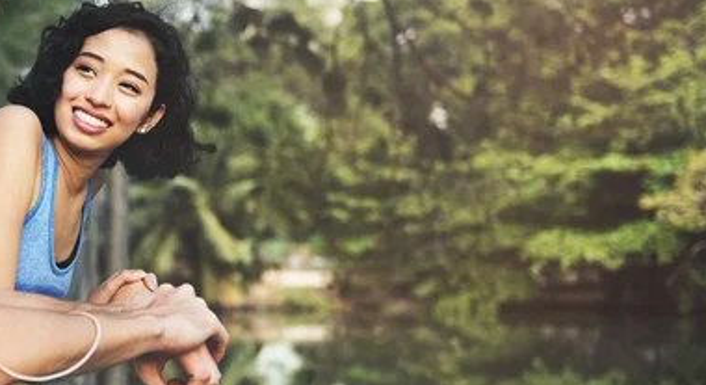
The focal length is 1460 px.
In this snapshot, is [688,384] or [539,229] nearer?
[688,384]

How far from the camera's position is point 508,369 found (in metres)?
16.9

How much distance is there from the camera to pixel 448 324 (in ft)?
72.0

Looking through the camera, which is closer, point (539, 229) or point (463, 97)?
point (463, 97)

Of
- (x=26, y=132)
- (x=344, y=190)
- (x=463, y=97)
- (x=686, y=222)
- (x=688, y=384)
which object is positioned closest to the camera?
(x=26, y=132)

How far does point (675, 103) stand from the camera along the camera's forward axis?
20.0 meters

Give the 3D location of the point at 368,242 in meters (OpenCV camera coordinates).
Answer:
(0.24, 0.78, 22.70)

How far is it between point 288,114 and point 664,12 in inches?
236

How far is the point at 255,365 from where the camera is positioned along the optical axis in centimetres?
1745

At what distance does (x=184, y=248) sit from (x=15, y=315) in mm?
23661

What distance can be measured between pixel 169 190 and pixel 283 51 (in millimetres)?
19788

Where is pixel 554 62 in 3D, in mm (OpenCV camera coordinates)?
(2871, -1854, 21017)

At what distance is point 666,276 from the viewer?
2038cm

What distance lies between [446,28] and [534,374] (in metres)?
6.31

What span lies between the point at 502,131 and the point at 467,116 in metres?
3.15

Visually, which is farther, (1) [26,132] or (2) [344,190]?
(2) [344,190]

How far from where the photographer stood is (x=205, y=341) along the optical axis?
1.25 metres

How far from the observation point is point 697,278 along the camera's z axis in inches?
776

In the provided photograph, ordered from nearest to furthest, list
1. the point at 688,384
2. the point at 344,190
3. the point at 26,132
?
the point at 26,132
the point at 688,384
the point at 344,190

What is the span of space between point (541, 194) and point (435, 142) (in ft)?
52.8

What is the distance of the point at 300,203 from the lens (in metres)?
23.3

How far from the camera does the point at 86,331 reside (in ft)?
3.56

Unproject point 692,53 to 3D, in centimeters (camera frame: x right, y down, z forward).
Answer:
(454, -187, 1986)
